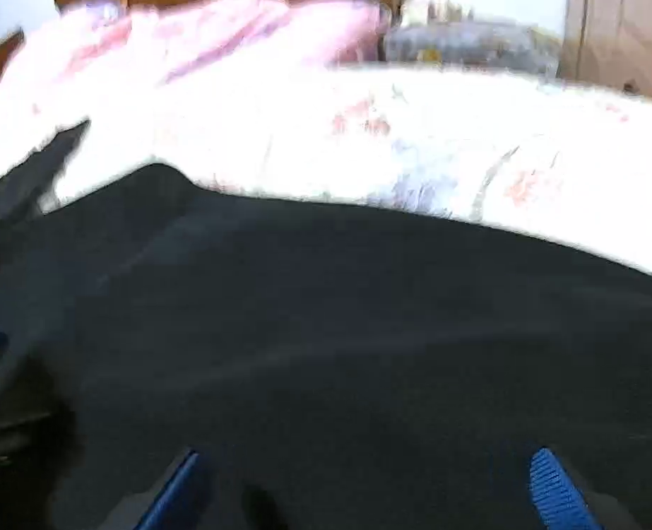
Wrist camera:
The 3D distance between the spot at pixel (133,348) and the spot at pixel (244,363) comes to 6.3 cm.
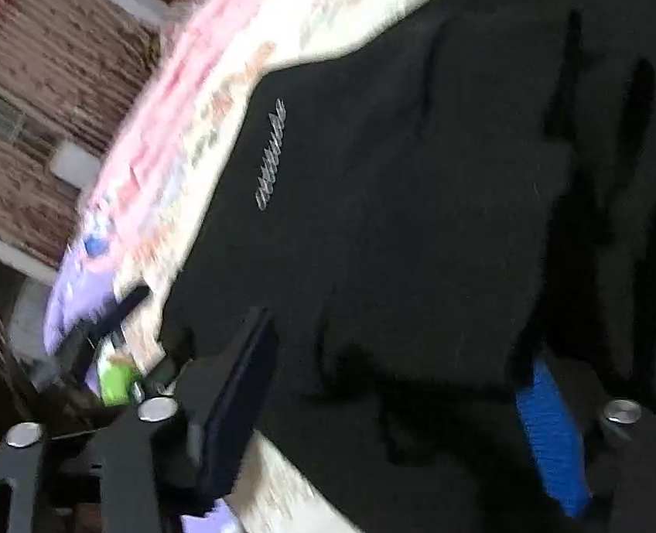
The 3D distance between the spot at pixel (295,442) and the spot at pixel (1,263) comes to 462.4 cm.
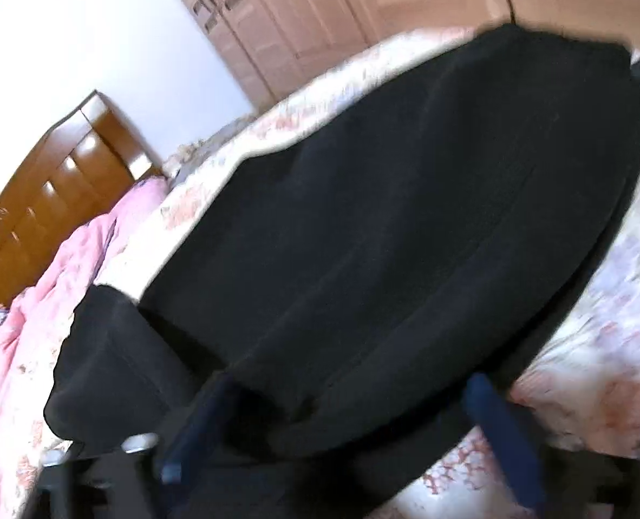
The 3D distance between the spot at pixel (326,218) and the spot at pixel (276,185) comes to 7.8 cm.
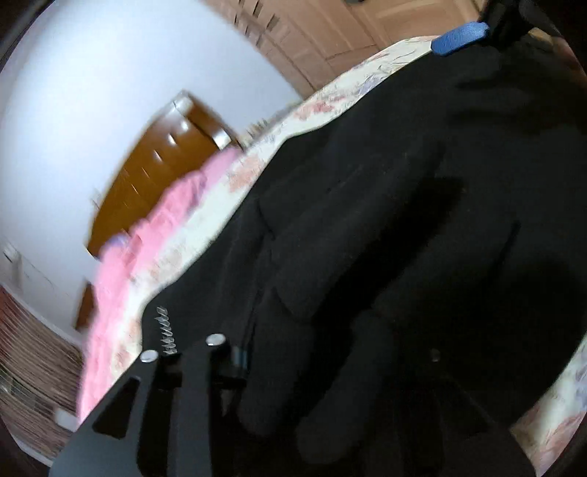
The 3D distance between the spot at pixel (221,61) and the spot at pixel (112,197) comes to 143.4 cm.
